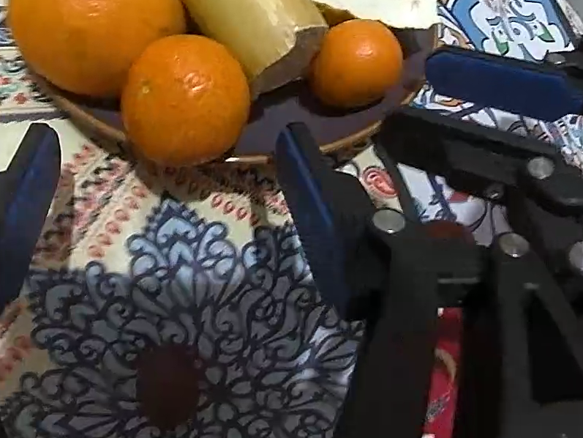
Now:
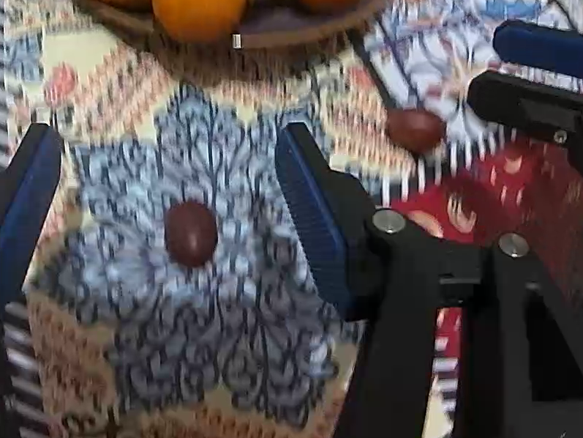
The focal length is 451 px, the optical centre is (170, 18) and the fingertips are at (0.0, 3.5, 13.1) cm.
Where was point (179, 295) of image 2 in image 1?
out of view
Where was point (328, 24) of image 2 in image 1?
[347, 128]
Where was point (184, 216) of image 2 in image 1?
[160, 364]
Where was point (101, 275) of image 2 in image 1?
[62, 424]
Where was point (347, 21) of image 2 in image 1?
[371, 119]
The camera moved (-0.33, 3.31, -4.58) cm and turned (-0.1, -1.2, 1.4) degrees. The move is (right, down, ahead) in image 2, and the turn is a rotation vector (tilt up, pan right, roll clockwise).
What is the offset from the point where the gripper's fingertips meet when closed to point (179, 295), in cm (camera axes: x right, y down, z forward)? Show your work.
Match in image 1: out of view, so can't triangulate
Depth ≈ 13.7 cm
Right of the camera ≈ 0.3 cm
Down from the camera ≈ 9.7 cm
Offset = (right, down, depth) - fingertips = (0.3, 9.7, 13.7) - (0.0, 3.5, 13.1) = (0.3, 6.2, 0.6) cm
Is that point where the fingertips would close? no
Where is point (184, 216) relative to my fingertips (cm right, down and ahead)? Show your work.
Match in image 1: (160, 364)
Lens distortion: too large to triangulate
Depth ≈ 15.1 cm
Right of the camera ≈ 0.5 cm
Down from the camera ≈ 7.1 cm
Offset = (right, down, depth) - fingertips = (0.5, 7.1, 15.1) - (0.0, 3.5, 13.1) = (0.5, 3.6, 2.0) cm
Is that point where the fingertips would close? no
